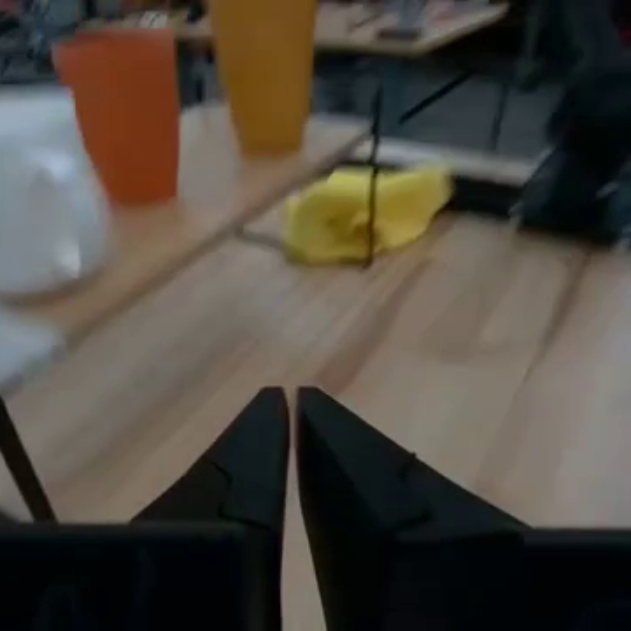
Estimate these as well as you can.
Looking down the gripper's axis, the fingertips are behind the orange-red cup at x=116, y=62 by 0.283 meters.
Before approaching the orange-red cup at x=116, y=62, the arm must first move 0.092 meters left and 0.087 meters up.
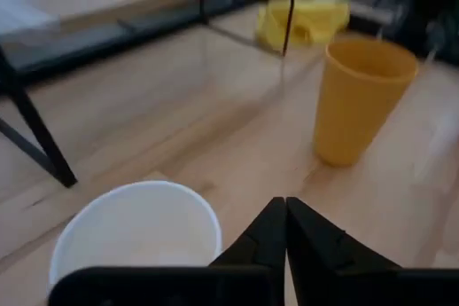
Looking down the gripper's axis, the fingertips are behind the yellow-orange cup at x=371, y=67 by 0.222 meters.
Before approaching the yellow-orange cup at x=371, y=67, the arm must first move 0.106 meters right and 0.047 meters up.
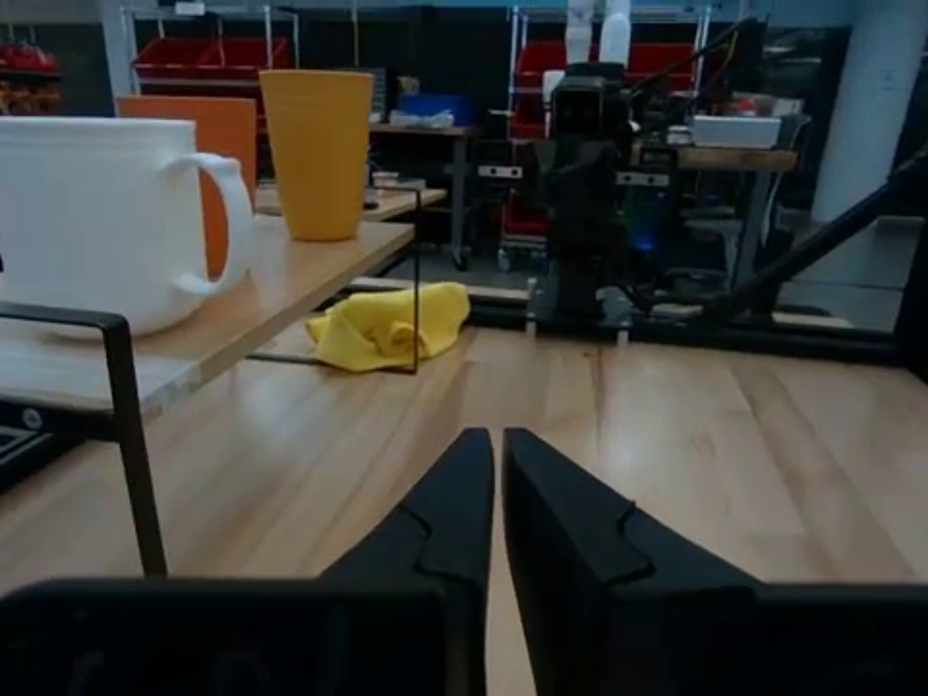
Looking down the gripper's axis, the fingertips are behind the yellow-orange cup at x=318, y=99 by 0.400 meters.
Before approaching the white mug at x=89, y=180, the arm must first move 0.151 meters left and 0.036 meters up.
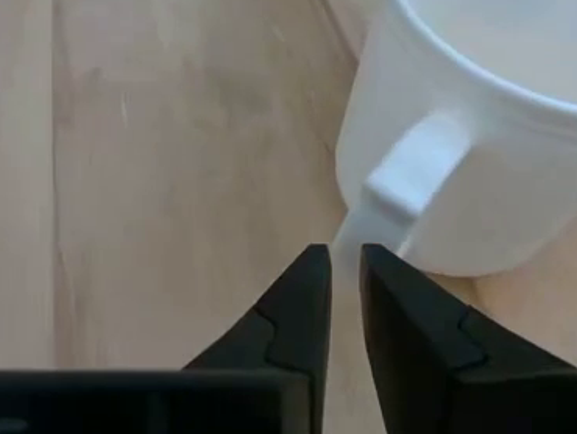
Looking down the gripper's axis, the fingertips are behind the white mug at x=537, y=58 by 0.084 meters.
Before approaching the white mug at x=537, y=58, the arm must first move 0.072 meters right and 0.033 meters up.
